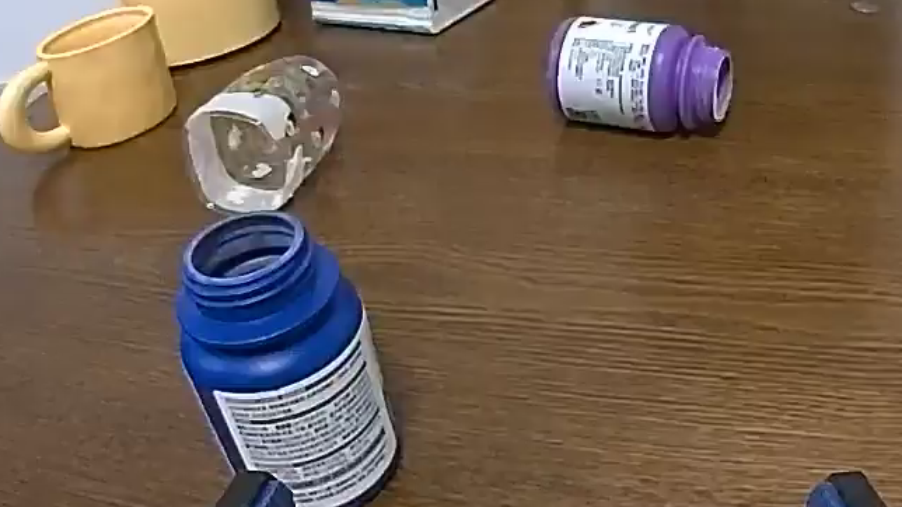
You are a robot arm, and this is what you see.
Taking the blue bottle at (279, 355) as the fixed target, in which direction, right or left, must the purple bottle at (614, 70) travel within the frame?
Left
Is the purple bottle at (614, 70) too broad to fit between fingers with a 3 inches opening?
No
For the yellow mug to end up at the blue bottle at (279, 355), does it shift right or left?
Right
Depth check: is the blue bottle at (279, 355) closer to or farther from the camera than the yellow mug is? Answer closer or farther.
Closer
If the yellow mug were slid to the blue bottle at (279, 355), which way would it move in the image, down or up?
Down
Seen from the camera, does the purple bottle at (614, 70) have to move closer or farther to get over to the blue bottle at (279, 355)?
Closer
